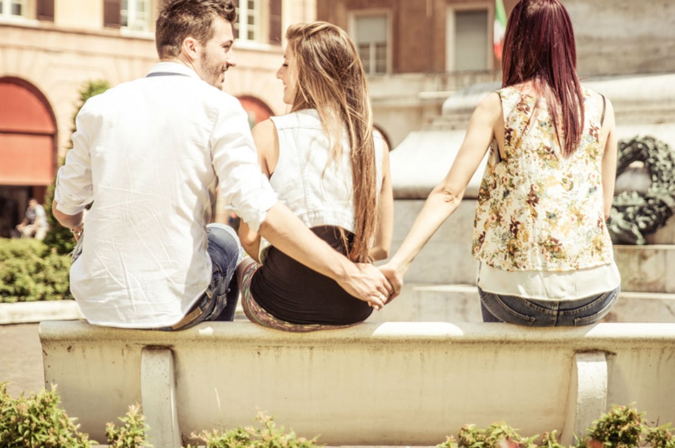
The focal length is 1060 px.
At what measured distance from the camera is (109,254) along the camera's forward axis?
10.8 feet

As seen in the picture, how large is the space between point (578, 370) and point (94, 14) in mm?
26798

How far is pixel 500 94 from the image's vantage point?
350 cm

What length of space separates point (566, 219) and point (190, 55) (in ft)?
4.39

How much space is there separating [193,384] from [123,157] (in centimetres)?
74

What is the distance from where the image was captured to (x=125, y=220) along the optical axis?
10.8 feet

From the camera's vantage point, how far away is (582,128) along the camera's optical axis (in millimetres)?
3442

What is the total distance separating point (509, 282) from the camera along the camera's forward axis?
3434 millimetres

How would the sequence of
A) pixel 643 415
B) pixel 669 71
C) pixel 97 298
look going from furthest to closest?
pixel 669 71 → pixel 97 298 → pixel 643 415

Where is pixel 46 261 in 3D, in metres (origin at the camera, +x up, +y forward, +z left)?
(-0.37, 10.43, 2.83)

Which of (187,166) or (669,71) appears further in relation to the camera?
(669,71)

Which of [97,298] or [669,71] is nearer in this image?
[97,298]

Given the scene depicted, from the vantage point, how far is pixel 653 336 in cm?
325

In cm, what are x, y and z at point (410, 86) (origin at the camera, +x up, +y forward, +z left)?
(473, 3667, -253)

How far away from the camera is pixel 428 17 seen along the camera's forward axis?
3706cm

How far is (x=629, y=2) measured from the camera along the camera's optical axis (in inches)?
286

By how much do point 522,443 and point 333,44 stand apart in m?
1.40

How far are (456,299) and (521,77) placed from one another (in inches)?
114

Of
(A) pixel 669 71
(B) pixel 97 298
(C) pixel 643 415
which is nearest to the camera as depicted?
(C) pixel 643 415

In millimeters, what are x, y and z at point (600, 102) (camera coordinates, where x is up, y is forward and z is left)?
(408, 3561, -883)

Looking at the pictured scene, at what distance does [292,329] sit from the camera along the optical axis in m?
3.30

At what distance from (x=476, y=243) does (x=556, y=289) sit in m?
0.35

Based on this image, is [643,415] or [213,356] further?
[213,356]
